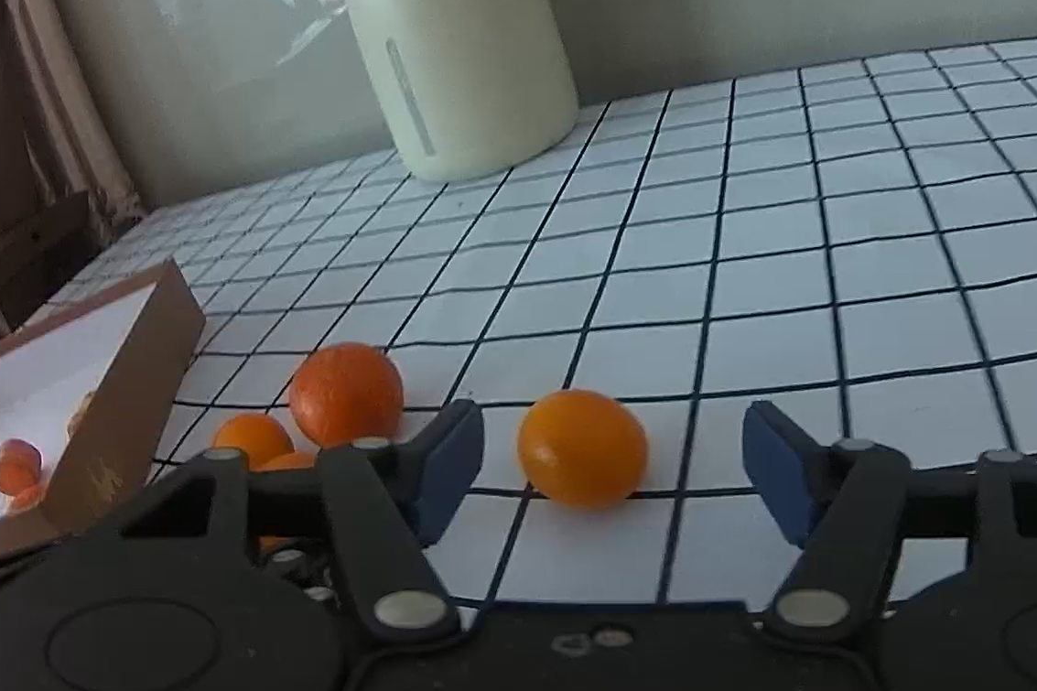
If someone blew on the box seen at (119, 406) from the side facing the middle of the photo, which way would it drift in the image, right or left?
(A) right
(B) left
(B)
Turning the image 90 degrees clockwise, in which half would the box seen at (119, 406) land, top or bottom?
(A) top
(B) bottom
(A)
If something is placed just right of the round orange seen at (582, 448) in the picture, is it on the side of the round orange seen at (582, 448) that faces the smaller orange seen at (256, 435)?
(A) yes
(B) no
(B)
Is the smaller orange seen at (256, 435) lost if only the left half of the frame is kept?
(A) no
(B) yes
(A)
